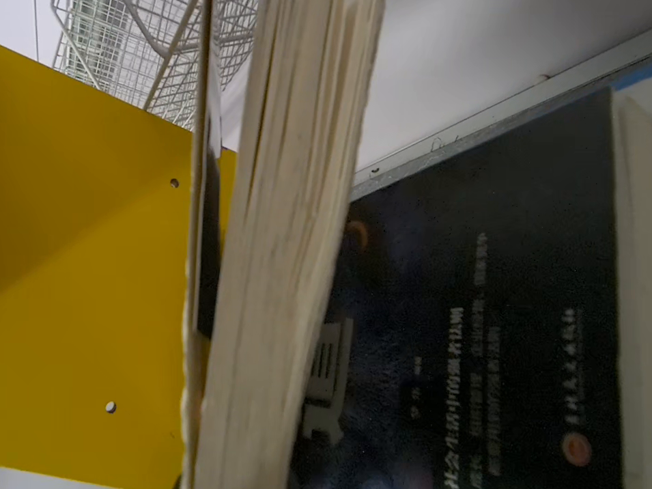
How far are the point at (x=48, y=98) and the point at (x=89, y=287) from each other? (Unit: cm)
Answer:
10.7 cm
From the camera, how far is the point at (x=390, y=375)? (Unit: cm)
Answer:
17.0 cm
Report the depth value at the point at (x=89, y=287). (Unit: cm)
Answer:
23.8 cm
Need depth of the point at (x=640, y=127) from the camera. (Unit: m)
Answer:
0.135 m
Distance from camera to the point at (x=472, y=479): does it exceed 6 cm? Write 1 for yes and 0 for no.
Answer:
1
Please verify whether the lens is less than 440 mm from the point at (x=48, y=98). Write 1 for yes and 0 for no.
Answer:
1
